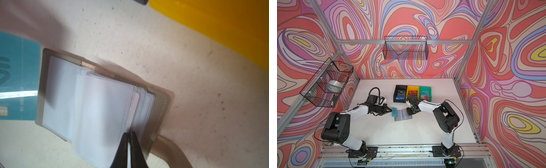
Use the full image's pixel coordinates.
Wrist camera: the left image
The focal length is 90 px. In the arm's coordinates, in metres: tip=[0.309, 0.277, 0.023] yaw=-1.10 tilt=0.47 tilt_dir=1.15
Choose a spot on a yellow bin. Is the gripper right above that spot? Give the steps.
Yellow bin: pixel (218, 26)
Going straight down, the gripper lands at: (131, 130)
Error right in the image ≈ 0.054 m
Error up in the image ≈ 0.081 m
Image right, in the arm's axes = (cos(yaw), sin(yaw)) = (cos(-1.10), sin(-1.10)) = (0.454, -0.891)
Image up, in the arm's axes = (-sin(yaw), cos(yaw)) = (0.891, 0.454)
Move = error right × image right + error up × image up = 0.054 × (0.454, -0.891) + 0.081 × (0.891, 0.454) = (0.097, -0.011) m
Goal = tip + move = (0.309, 0.277) + (0.097, -0.011) = (0.406, 0.266) m
Distance to move = √(0.097² + (-0.011)²) = 0.098 m
Lined up (within 0.02 m)? 0.098 ≥ 0.02, so no
